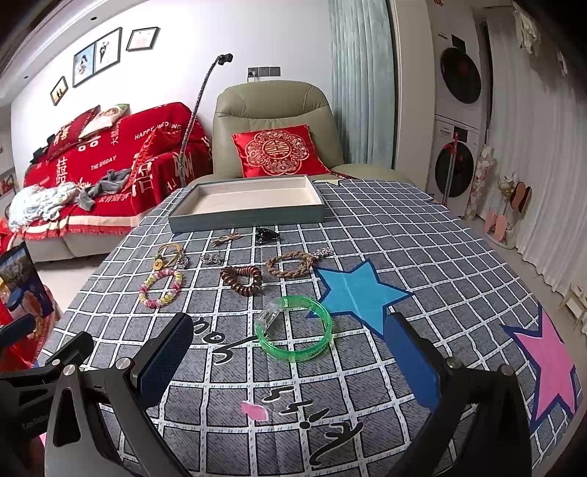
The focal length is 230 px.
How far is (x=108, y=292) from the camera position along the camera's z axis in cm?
26.1

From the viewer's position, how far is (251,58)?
4.254 ft

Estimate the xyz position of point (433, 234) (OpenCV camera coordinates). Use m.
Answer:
(0.281, -0.031, 0.369)

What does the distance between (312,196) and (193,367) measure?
42.2cm

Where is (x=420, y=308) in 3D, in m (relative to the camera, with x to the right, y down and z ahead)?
(0.157, 0.069, 0.227)

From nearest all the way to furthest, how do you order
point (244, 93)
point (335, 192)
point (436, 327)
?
point (436, 327), point (335, 192), point (244, 93)

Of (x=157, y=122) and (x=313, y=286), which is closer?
(x=313, y=286)

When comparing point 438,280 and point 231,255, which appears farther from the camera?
point 231,255

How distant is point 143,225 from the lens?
429 millimetres

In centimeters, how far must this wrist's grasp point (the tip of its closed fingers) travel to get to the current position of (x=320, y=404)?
9.3

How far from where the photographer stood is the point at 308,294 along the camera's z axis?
261 millimetres

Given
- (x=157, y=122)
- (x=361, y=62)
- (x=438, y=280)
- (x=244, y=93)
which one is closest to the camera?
(x=438, y=280)

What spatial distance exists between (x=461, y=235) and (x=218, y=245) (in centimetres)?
47.2

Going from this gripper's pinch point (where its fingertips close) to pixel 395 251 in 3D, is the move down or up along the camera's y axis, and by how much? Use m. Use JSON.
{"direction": "up", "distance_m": 0.035}

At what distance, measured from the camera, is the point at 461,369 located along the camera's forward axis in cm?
5.4

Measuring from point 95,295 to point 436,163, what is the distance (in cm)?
194.2

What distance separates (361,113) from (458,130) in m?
0.94

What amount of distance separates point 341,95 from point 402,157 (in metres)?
0.67

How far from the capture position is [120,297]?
0.831 feet

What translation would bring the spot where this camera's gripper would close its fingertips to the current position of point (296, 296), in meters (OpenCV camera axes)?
(0.009, 0.013, 0.112)

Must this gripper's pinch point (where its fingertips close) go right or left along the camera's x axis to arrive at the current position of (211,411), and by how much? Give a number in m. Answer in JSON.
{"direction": "left", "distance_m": 0.062}

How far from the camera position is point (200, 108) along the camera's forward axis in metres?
1.47

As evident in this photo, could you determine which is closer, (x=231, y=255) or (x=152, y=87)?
(x=231, y=255)

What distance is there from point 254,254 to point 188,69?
191.1 cm

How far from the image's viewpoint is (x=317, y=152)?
1.21 m

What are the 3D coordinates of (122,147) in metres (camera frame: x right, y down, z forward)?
(-1.279, -0.800, 1.267)

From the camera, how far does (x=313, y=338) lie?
207 mm
